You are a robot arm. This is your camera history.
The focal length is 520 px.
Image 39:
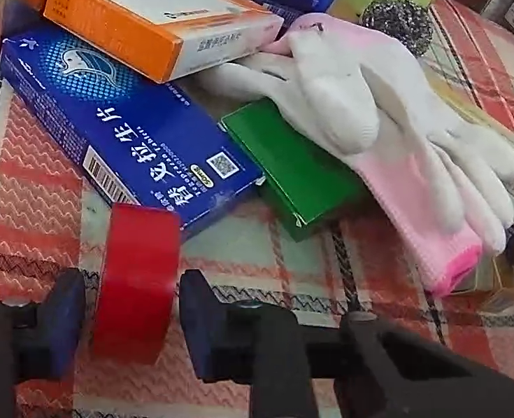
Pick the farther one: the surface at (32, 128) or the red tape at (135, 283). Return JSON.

{"estimate": "surface at (32, 128)"}

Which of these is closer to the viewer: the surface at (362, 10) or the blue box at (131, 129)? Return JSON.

{"estimate": "blue box at (131, 129)"}

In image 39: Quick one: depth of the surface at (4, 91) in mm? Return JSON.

{"estimate_mm": 192}

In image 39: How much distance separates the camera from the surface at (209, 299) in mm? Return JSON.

{"estimate_mm": 120}

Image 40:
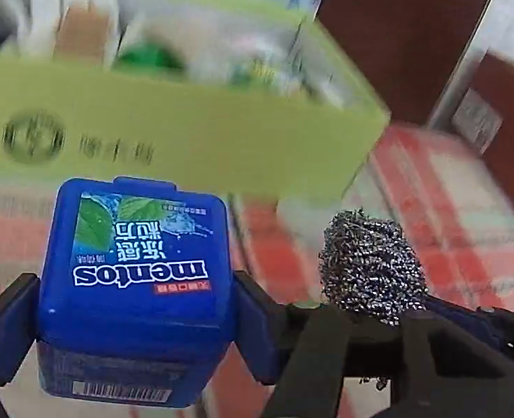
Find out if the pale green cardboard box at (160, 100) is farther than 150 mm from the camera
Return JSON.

{"estimate": true}

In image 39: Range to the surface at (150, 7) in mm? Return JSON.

{"estimate_mm": 195}

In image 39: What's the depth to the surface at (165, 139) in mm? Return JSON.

{"estimate_mm": 194}

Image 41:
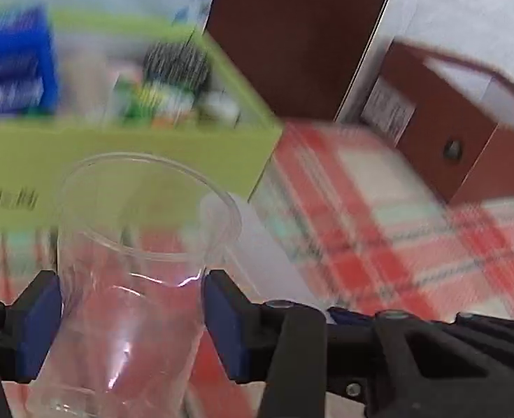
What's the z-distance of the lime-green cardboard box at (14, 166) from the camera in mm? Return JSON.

{"estimate_mm": 260}

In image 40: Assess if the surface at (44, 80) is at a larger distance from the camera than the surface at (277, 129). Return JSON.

{"estimate": false}

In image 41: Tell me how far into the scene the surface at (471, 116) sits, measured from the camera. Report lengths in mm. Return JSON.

{"estimate_mm": 514}

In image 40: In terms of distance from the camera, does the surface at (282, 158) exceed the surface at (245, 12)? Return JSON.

{"estimate": false}

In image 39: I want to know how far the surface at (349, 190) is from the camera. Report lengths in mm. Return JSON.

{"estimate_mm": 214}

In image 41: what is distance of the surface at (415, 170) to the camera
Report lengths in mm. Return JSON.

{"estimate_mm": 582}

